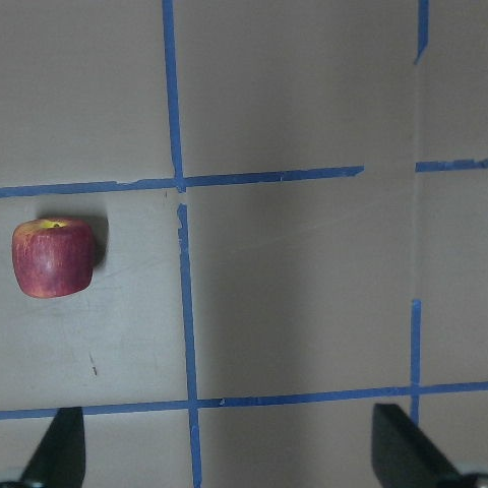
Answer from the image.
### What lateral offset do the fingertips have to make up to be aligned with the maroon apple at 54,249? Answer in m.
0.133 to the left

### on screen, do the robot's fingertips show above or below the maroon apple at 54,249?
below

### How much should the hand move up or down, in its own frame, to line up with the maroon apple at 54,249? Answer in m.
0.025 up

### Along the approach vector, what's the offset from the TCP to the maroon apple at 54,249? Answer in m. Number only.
0.258

